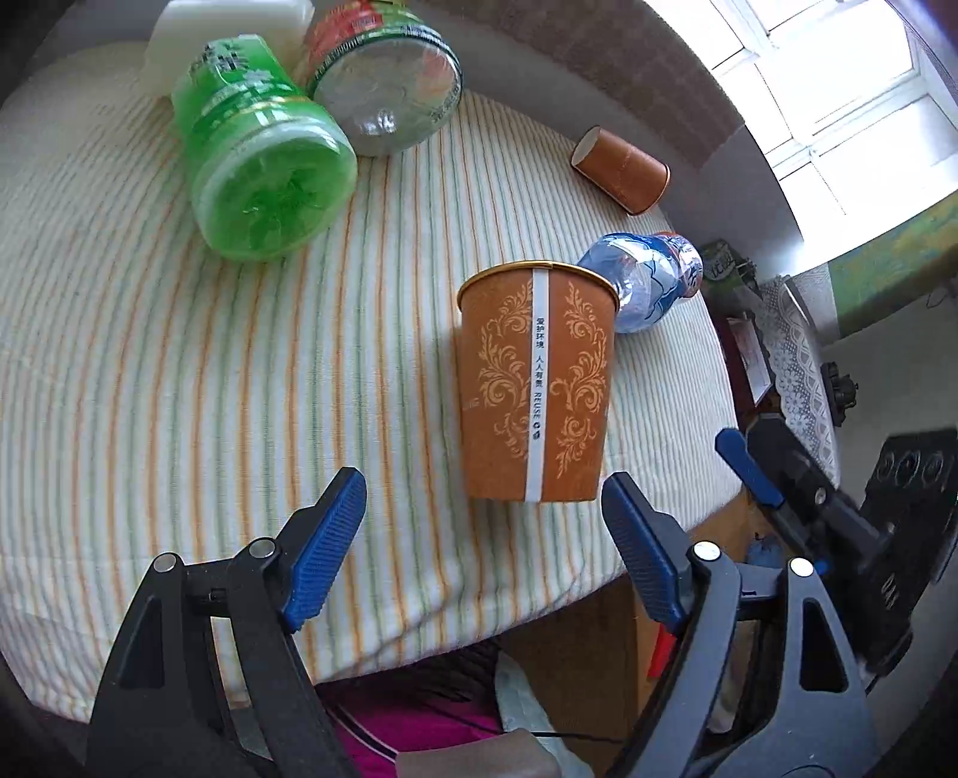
10 centimetres of clearance, enough for the orange paper cup at (537, 333)?
=> yes
Can you estimate how long the orange paper cup at (537, 333) is in centimetres? No need to be exact. Just the number.
=> 8
which is nearer, the blue bottle at (650, 271) or the green bottle at (270, 166)
=> green bottle
